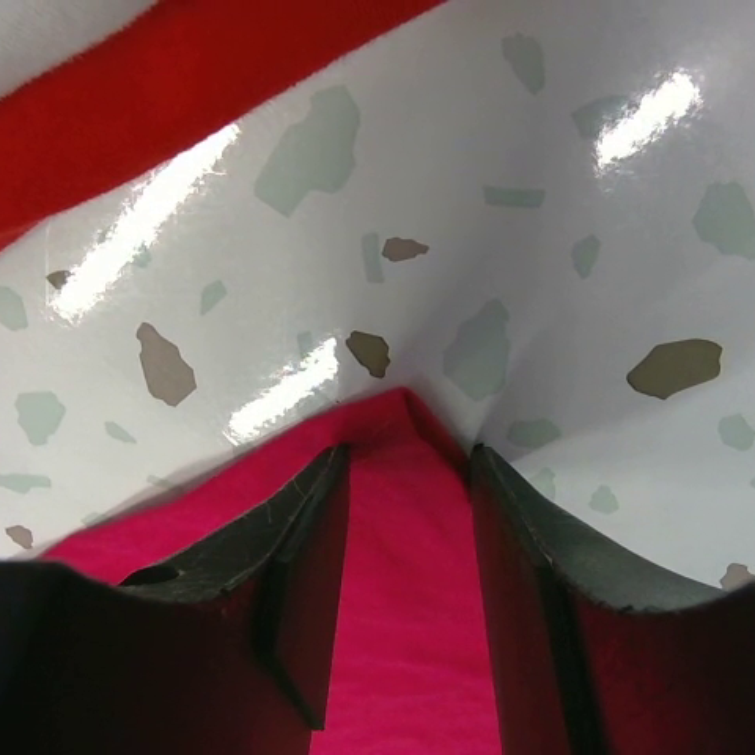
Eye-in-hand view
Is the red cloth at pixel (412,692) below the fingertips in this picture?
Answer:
yes
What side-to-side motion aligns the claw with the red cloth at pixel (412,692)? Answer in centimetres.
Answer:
right 0.1 cm
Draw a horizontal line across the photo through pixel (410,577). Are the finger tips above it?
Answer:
yes
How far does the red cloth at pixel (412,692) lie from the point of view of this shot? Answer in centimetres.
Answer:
21.4 cm
